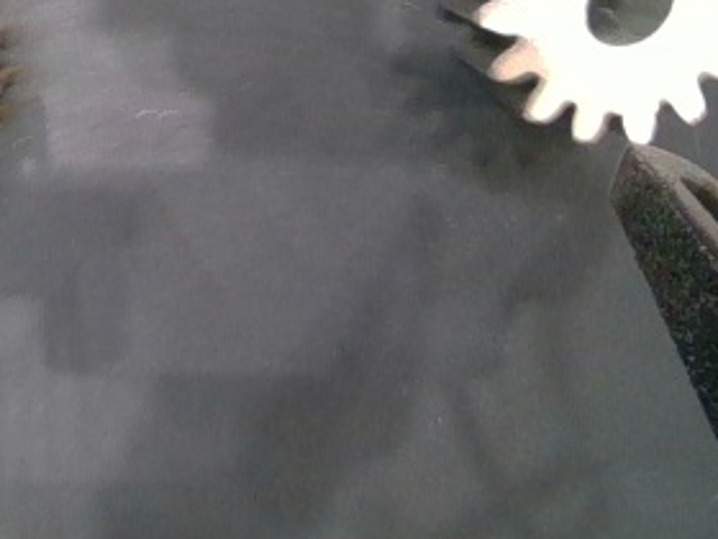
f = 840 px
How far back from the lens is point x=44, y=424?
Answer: Roughly 19.9 centimetres
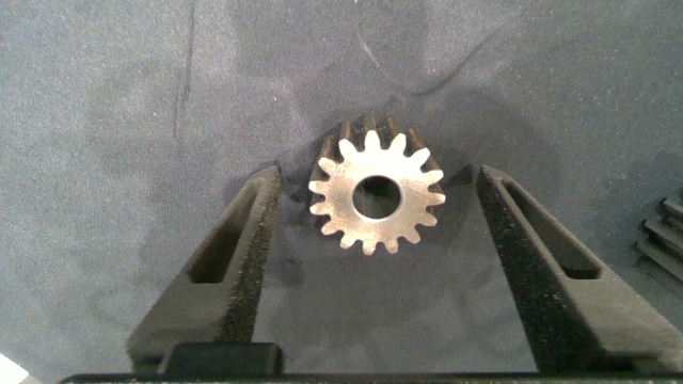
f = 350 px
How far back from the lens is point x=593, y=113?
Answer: Roughly 11.6 centimetres
